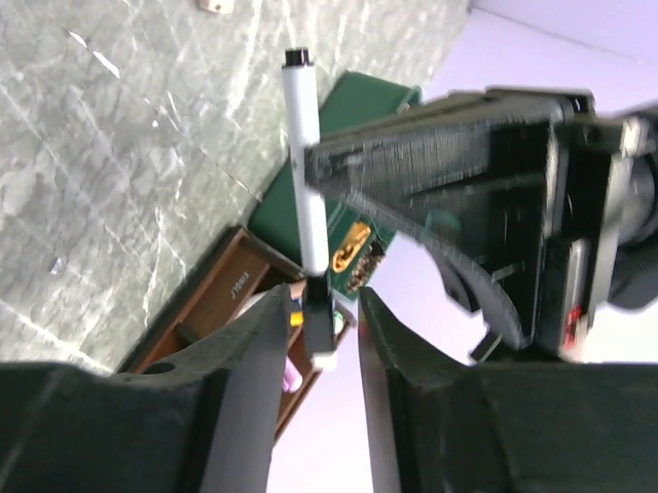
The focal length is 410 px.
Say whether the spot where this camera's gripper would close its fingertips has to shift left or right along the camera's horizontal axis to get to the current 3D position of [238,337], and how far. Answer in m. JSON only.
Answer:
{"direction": "left", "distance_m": 0.018}

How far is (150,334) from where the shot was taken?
1.236 feet

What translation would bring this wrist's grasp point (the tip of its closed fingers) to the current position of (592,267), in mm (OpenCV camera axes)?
(102, -10, 3)

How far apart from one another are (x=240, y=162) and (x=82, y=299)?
0.556 feet

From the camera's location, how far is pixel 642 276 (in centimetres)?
22.2

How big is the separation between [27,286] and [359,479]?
0.534 m

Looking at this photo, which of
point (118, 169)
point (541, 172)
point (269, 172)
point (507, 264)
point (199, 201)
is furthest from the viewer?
point (269, 172)

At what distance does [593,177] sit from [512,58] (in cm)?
71.4

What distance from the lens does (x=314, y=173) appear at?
0.406ft

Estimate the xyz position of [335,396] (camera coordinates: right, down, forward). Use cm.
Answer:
(-0.2, 24.3, 64.2)

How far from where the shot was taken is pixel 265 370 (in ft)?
0.374

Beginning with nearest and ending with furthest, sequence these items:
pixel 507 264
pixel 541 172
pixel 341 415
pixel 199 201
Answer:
1. pixel 541 172
2. pixel 507 264
3. pixel 199 201
4. pixel 341 415

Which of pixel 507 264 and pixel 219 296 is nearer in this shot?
pixel 507 264

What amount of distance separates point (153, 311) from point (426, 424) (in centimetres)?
36.7

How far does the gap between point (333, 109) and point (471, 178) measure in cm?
32.3

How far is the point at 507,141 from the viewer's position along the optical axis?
14.3 cm

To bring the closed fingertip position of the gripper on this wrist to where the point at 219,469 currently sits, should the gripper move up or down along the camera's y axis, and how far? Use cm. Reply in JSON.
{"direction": "down", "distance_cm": 2.3}

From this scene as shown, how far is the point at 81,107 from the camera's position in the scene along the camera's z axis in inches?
8.85

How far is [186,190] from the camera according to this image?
1.079 feet

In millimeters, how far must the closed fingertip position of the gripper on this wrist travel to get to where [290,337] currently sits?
267

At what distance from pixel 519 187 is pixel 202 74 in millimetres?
235

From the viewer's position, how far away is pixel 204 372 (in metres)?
0.072

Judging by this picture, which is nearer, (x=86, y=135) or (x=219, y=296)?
(x=86, y=135)

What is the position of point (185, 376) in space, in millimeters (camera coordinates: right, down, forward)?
(-26, 22, 68)

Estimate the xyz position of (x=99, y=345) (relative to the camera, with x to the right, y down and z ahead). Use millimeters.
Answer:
(-194, 83, 328)

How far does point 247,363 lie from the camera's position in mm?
92

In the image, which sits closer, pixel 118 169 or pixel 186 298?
pixel 118 169
